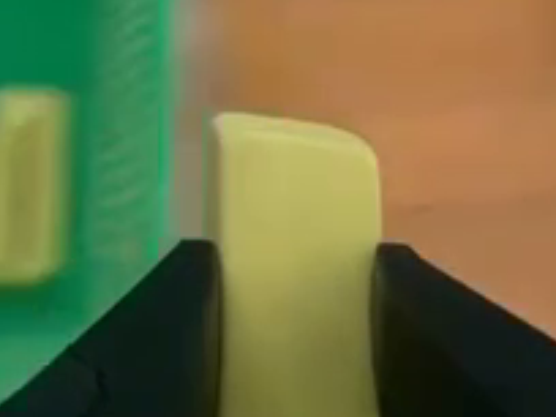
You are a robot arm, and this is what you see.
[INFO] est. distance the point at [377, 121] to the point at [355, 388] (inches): 8.8
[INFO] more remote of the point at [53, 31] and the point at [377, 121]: point at [377, 121]
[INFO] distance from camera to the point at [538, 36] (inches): 13.8
